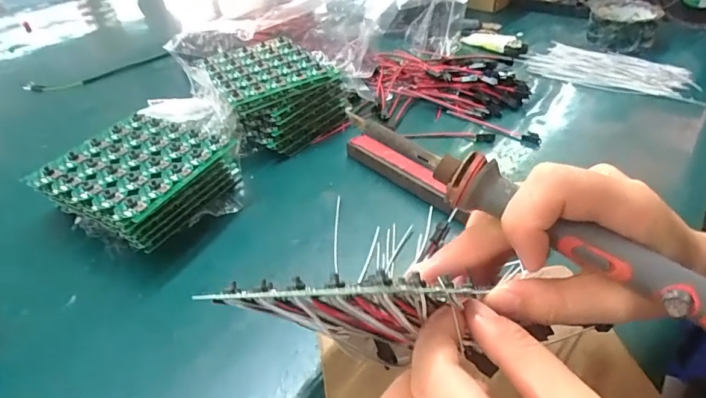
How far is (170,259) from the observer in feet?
1.14

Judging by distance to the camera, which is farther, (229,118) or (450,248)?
(229,118)

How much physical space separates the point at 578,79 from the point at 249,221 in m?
0.42

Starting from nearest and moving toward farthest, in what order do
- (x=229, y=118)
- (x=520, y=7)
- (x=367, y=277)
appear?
(x=367, y=277) < (x=229, y=118) < (x=520, y=7)

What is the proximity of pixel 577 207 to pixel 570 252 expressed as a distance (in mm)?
23

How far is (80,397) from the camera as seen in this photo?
26.4 cm

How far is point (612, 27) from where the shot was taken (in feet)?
1.92

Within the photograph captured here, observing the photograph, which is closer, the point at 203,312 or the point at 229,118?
the point at 203,312

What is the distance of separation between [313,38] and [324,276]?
0.29m

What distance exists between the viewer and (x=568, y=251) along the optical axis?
19.2 centimetres

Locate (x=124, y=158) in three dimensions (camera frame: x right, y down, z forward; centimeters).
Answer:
(-18.0, -3.1, 36.3)

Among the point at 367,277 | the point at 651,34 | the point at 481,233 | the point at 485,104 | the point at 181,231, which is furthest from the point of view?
the point at 651,34

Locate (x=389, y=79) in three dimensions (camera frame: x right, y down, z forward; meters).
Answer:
(0.042, -0.138, 0.535)

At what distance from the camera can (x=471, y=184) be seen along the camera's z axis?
0.20 meters

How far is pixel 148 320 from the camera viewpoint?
0.30 meters

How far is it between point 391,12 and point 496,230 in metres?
0.32

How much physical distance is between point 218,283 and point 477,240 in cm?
19.1

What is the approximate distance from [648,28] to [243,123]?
513 millimetres

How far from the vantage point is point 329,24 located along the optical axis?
64.9cm

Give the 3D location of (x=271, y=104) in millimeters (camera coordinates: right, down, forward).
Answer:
(-76, -89, 434)

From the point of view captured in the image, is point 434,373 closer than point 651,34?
Yes

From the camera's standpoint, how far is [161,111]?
43.7cm

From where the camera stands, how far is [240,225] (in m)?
0.37
